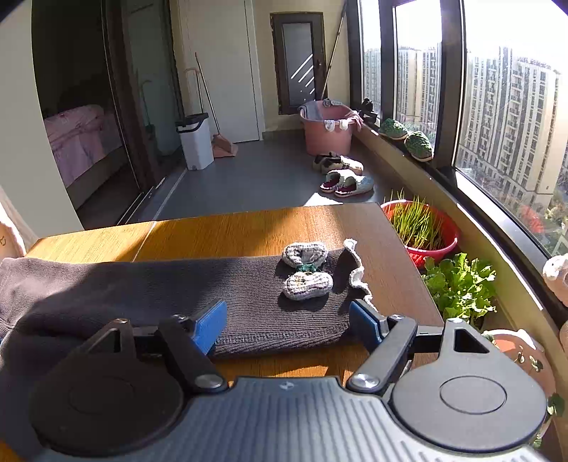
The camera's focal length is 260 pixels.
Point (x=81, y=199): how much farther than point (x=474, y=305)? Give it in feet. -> 3.0 feet
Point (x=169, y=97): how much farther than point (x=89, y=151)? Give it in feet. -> 1.4 feet
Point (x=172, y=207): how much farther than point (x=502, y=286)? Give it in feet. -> 2.7 feet
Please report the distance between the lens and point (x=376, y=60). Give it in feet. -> 5.4 feet
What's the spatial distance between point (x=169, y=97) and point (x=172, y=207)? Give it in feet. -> 4.0 feet
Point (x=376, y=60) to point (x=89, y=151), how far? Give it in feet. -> 7.6 feet
